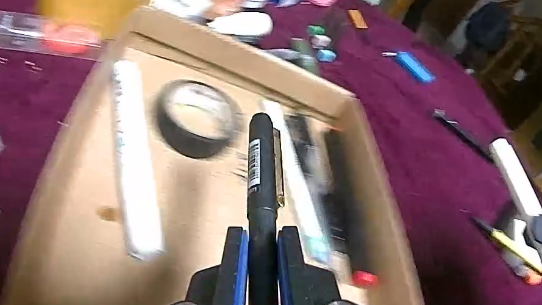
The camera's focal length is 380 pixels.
1. Sorting the white tube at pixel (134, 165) and the black tape roll by pixel row counted from the top, largest first, which ends up first in the list: the white tube or the black tape roll?
1. the black tape roll 2. the white tube
2
2. To get the white tube more centred, should the arm rotate the camera a bit left?
1. yes 2. no
1
